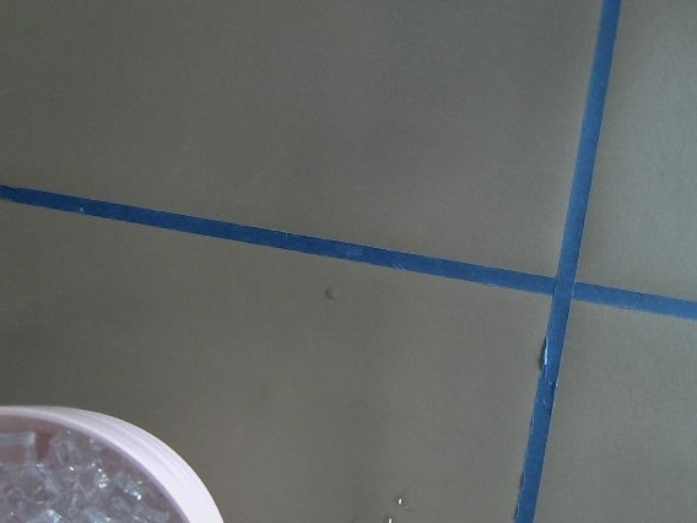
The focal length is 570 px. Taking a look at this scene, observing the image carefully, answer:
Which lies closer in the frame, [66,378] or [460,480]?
[460,480]

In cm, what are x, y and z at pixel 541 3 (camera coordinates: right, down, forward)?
(11.2, -15.0, 32.8)

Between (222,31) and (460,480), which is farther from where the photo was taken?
(222,31)

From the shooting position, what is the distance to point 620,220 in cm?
32.0

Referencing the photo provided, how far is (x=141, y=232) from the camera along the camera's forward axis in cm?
34.3

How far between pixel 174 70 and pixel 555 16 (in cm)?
22.7

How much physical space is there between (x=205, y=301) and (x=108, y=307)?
0.060m

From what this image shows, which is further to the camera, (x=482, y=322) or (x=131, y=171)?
(x=131, y=171)

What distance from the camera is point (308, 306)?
0.333 metres

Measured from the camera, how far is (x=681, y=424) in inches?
12.35

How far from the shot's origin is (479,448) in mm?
322

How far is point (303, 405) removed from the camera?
0.331m

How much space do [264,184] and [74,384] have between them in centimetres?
16.7

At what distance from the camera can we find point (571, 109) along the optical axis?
1.064 ft

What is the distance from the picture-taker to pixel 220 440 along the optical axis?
335mm

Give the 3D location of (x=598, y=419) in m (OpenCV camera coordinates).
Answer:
(0.140, 0.088, 0.317)

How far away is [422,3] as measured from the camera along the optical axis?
1.095 feet

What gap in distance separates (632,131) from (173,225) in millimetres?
272

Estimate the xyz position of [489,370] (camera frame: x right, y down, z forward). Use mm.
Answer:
(80, 62, 323)

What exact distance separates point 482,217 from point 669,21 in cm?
15.4

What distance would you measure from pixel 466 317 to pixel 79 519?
23.2 centimetres
